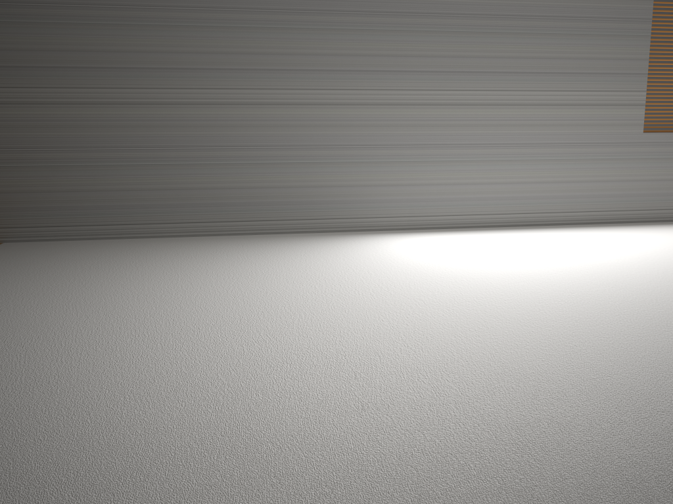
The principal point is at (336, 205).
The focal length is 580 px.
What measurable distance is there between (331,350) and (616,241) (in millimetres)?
2494

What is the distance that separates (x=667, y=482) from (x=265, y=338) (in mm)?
1284

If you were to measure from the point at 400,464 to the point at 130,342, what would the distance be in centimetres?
113

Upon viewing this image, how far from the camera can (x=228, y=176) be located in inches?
150

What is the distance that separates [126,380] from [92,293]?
3.28 ft

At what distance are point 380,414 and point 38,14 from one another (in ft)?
10.6

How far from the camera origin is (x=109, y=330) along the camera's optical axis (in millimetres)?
2167

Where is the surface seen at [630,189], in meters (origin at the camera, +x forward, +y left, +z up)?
(4.27, -2.16, 0.11)

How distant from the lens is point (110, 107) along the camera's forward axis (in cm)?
364

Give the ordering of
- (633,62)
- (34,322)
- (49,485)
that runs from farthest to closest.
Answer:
1. (633,62)
2. (34,322)
3. (49,485)

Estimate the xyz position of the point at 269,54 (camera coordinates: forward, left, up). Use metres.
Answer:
(3.74, 0.43, 0.97)

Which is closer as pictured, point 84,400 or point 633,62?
point 84,400

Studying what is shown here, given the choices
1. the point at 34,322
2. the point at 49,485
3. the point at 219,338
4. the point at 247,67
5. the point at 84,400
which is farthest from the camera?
the point at 247,67

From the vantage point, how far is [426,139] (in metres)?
3.98

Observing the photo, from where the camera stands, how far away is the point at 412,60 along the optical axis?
3.88m

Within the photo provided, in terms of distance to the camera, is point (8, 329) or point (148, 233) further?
point (148, 233)

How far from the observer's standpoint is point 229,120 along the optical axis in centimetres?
376

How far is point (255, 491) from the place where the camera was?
124 cm

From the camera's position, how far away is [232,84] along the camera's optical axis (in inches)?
147

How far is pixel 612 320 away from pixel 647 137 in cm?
248

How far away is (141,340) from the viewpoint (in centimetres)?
207

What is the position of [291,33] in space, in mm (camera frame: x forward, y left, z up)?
(3739, 290, 1107)

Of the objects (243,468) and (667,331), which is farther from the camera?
(667,331)
